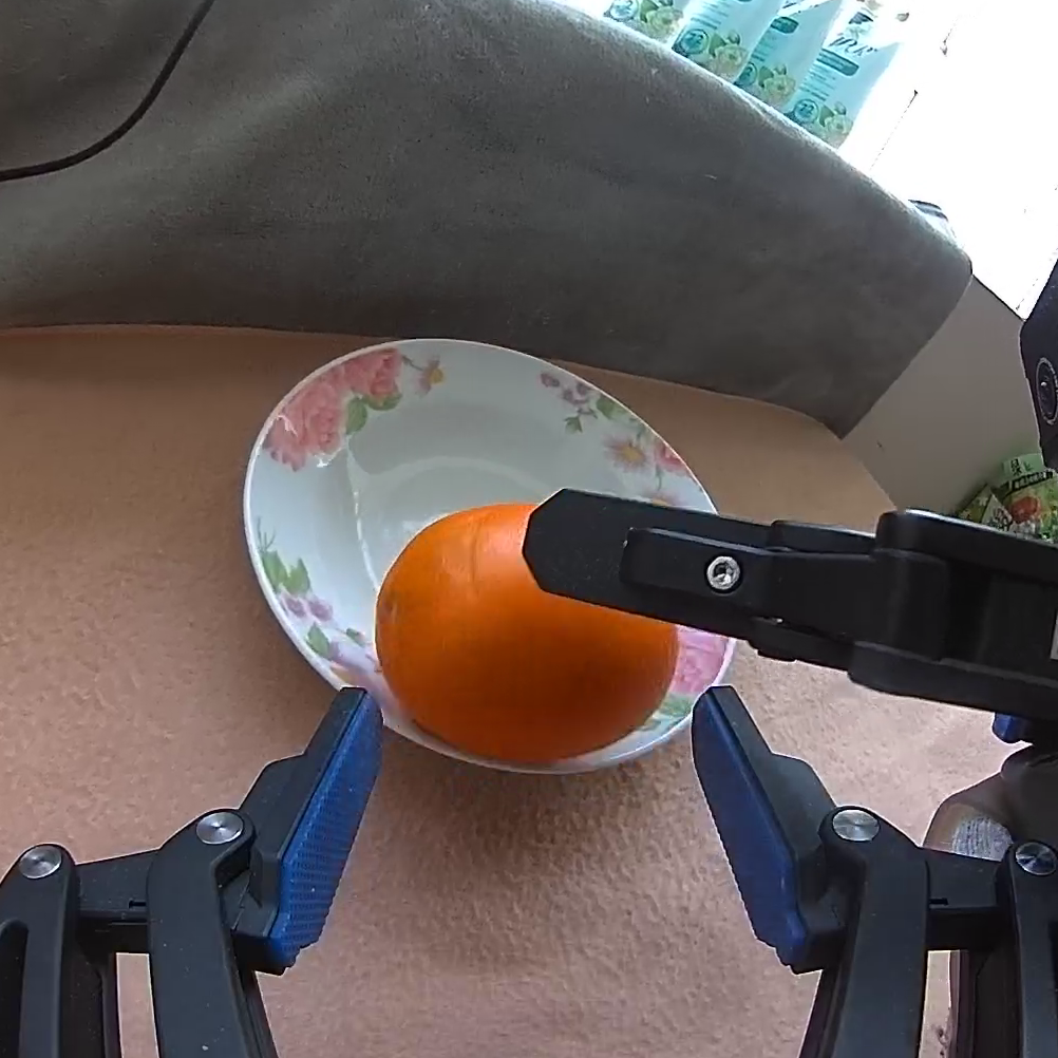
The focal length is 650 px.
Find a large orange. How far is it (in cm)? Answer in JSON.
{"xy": [512, 671], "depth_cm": 12.4}
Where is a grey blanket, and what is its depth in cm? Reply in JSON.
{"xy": [390, 137], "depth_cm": 20.7}
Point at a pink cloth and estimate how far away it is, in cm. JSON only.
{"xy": [536, 1000], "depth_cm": 13.7}
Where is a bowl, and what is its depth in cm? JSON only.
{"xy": [395, 437], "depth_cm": 24.8}
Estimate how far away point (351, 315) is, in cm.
26.8
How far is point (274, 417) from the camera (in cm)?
20.6
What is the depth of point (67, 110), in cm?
15.2
